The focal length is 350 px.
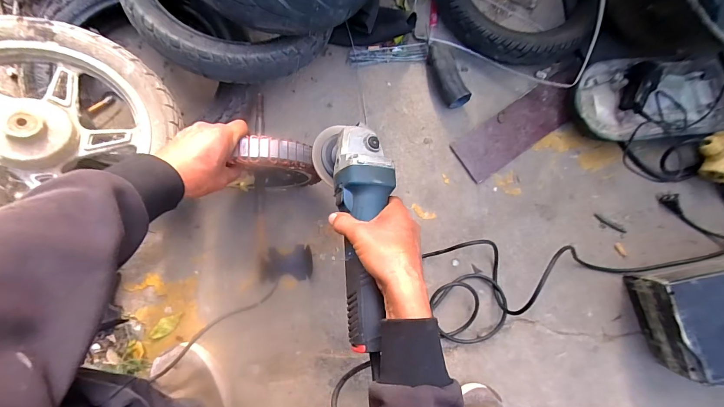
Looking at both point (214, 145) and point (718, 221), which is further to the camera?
point (718, 221)

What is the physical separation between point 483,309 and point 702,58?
64.3cm

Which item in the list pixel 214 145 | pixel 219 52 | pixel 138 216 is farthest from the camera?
pixel 219 52

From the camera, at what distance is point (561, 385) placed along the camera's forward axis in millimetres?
609

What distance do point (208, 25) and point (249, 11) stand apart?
6.73 inches

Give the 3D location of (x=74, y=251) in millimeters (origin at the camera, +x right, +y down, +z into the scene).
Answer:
(-204, 34, 246)

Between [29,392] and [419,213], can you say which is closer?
[29,392]

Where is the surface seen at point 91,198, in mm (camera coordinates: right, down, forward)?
(-216, -4, 278)

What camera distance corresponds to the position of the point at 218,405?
530 millimetres

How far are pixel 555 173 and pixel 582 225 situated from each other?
108mm

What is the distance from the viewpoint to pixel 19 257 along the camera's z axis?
22.2 centimetres

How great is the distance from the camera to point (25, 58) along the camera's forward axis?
488 mm

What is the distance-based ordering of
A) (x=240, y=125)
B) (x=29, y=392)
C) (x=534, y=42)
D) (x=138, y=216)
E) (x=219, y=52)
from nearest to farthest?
(x=29, y=392), (x=138, y=216), (x=240, y=125), (x=219, y=52), (x=534, y=42)

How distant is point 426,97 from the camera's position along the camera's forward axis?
0.66 meters

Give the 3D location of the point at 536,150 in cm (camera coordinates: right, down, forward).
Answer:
(33.1, -10.1, 66.1)

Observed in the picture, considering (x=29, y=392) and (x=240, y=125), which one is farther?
(x=240, y=125)

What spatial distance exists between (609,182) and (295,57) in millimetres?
617

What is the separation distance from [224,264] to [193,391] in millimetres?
190

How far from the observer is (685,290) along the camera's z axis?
1.700 feet

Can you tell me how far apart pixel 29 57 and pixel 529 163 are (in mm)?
813

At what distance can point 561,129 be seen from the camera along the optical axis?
66.4 centimetres

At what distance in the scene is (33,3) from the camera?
0.63m

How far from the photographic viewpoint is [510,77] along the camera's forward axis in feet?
2.24
